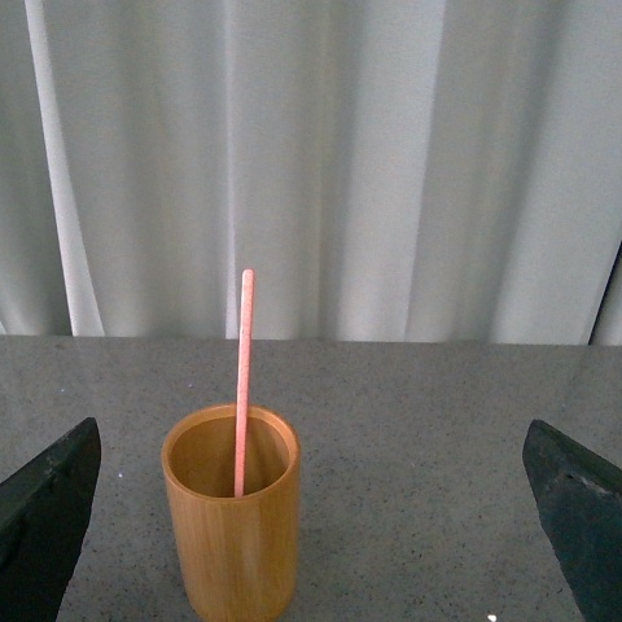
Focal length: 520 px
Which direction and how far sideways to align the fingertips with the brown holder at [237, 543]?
From here, 2.1 cm left.
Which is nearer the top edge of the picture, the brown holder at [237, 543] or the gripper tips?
The gripper tips are closer to the top edge than the brown holder at [237, 543].
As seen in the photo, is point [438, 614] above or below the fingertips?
In the photo, point [438, 614] is below the fingertips.
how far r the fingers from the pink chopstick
Distance is 23.4 cm.
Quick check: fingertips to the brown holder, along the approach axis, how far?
11.5 cm ahead.
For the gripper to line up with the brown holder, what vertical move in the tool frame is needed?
Offset is 19.1 cm down.
